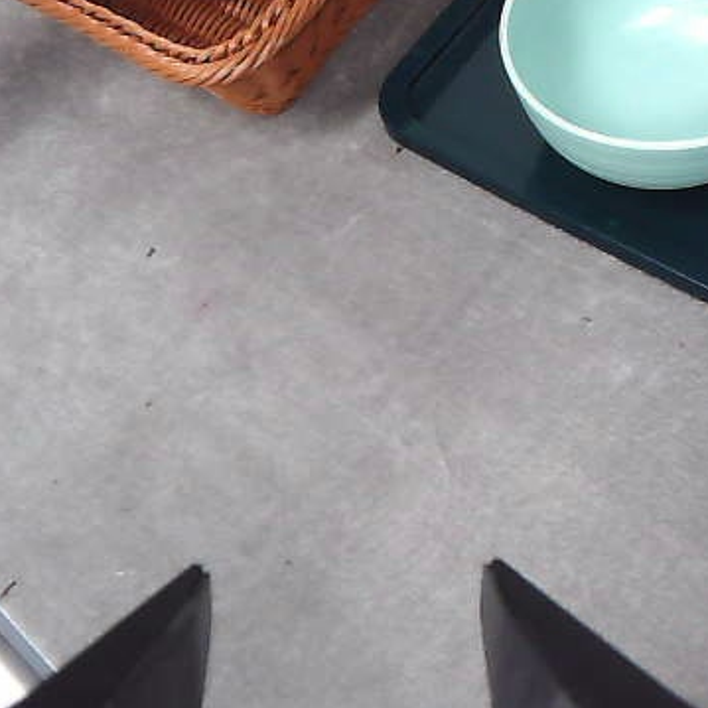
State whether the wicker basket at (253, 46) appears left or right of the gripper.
Left.
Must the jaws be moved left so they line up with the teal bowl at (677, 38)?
No.
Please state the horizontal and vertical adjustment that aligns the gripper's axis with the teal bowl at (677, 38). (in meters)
Right by 0.136 m / up by 0.070 m.
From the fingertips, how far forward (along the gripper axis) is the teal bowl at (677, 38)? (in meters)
Approximately 0.285 m.
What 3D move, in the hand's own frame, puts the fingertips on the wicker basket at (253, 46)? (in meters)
Left by 0.035 m / up by 0.068 m / forward by 0.277 m.
